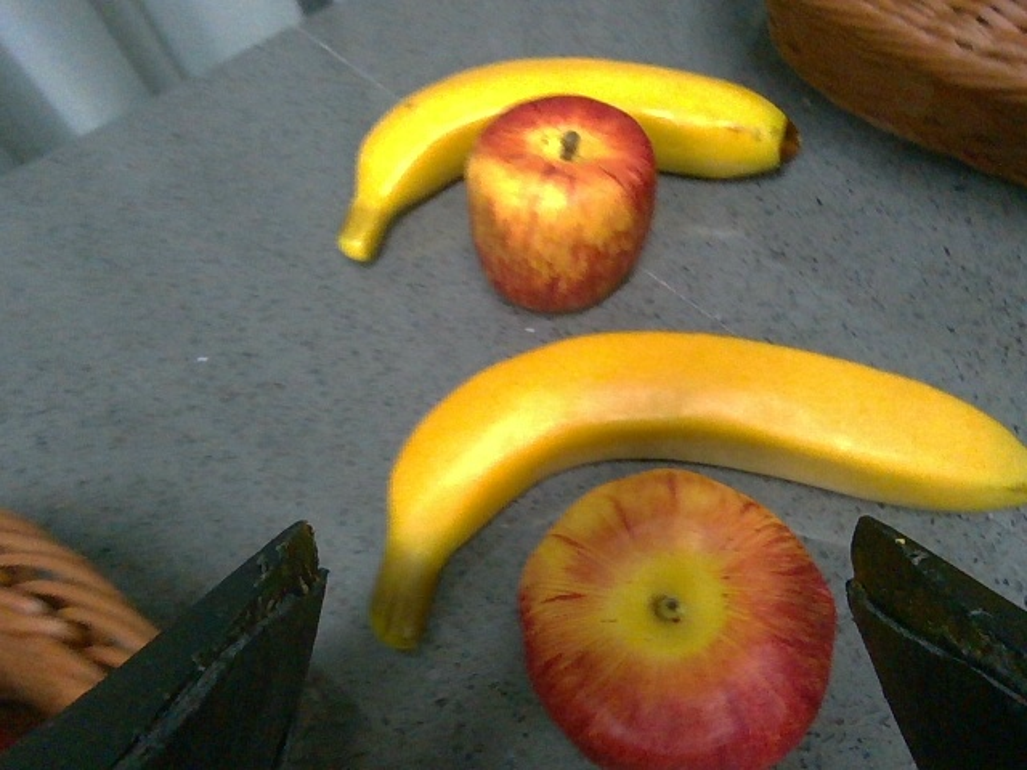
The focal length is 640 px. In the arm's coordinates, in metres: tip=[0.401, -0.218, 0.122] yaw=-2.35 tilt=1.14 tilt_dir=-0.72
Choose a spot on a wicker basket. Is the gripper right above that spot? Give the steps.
Wicker basket: pixel (933, 71)
Going straight down, the gripper lands at: (578, 603)
Error right in the picture ≈ 0.137 m
Error up in the picture ≈ 0.186 m
Picture right, in the arm's axes = (cos(yaw), sin(yaw)) = (cos(-2.35), sin(-2.35)) = (-0.703, -0.711)
Picture up, in the arm's axes = (-sin(yaw), cos(yaw)) = (0.711, -0.703)
Move = error right × picture right + error up × picture up = 0.137 × (-0.703, -0.711) + 0.186 × (0.711, -0.703) = (0.036, -0.228) m
Target = tip + move = (0.401, -0.218) + (0.036, -0.228) = (0.437, -0.446) m
Length of the move = √(0.036² + (-0.228)²) = 0.231 m
Lined up (within 0.02 m)? 0.231 ≥ 0.02, so no
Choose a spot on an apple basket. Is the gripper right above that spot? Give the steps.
Apple basket: pixel (69, 626)
Going straight down, the gripper lands at: (578, 603)
Error right in the picture ≈ -0.108 m
Error up in the picture ≈ -0.004 m
Picture right, in the arm's axes = (cos(yaw), sin(yaw)) = (cos(-2.35), sin(-2.35)) = (-0.703, -0.711)
Picture up, in the arm's axes = (-sin(yaw), cos(yaw)) = (0.711, -0.703)
Move = error right × picture right + error up × picture up = -0.108 × (-0.703, -0.711) + (-0.004) × (0.711, -0.703) = (0.073, 0.080) m
Target = tip + move = (0.401, -0.218) + (0.073, 0.080) = (0.474, -0.138) m
Length of the move = √(0.073² + 0.080²) = 0.108 m
Lined up (within 0.02 m)? 0.108 ≥ 0.02, so no
